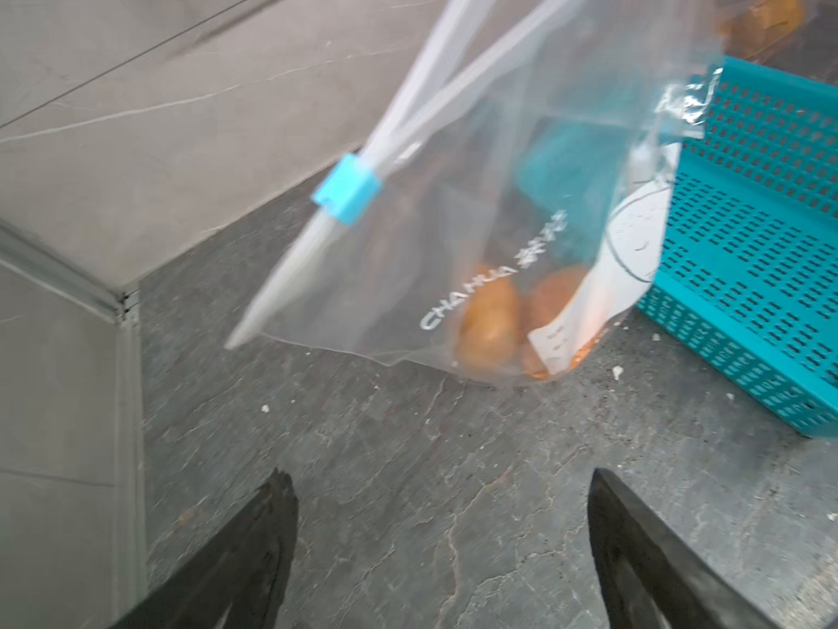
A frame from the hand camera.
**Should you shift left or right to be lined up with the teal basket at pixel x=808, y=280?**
Right, as far as I can tell.

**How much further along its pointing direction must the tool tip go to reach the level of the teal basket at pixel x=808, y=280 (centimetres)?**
25.2cm or so.

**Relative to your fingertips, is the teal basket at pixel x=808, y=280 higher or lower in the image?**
The teal basket at pixel x=808, y=280 is higher in the image.

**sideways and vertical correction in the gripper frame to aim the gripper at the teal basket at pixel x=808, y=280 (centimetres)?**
Move the gripper 35.3cm to the right and 6.2cm down.

